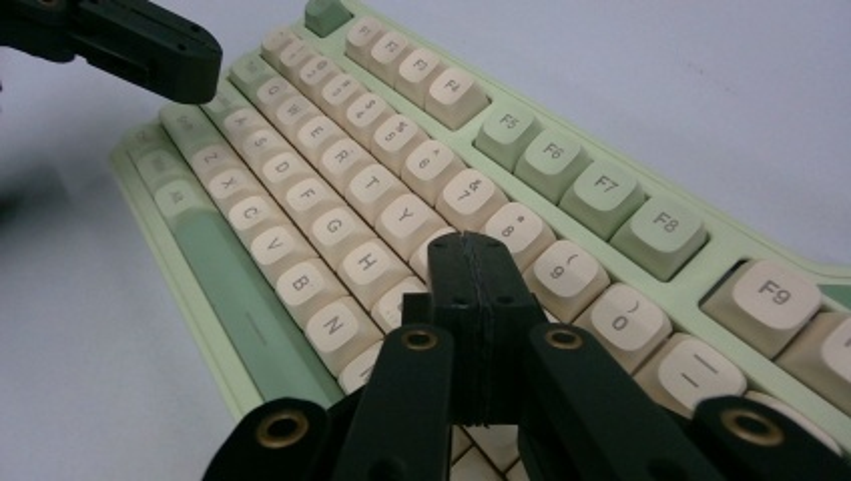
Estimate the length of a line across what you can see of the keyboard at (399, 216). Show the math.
Physical size ≈ 22.5 cm
Opposite edges: (126, 199), (765, 239)
Apparent size = √((765 − 126)² + (239 − 199)²) = 640 px
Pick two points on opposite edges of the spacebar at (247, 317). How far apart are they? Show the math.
Physical size ≈ 1.7 cm
Opposite edges: (227, 332), (275, 299)
Apparent size = √((275 − 227)² + (332 − 299)²) = 58 px
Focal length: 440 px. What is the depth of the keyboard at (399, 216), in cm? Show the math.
Distance from the camera = focal length × physical size ÷ apparent size = 440 × 22.5 ÷ 640 = 15.5 cm
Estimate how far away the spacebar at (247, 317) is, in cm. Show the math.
Distance from the camera = focal length × physical size ÷ apparent size = 440 × 1.7 ÷ 58 = 12.9 cm
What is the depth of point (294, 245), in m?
0.142
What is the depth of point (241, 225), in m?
0.150
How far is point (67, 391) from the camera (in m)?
0.160
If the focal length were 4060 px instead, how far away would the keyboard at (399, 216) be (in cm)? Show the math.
Distance from the camera = focal length × physical size ÷ apparent size = 4060 × 22.5 ÷ 640 = 142.7 cm
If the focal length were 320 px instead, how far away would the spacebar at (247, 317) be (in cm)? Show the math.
Distance from the camera = focal length × physical size ÷ apparent size = 320 × 1.7 ÷ 58 = 9.4 cm
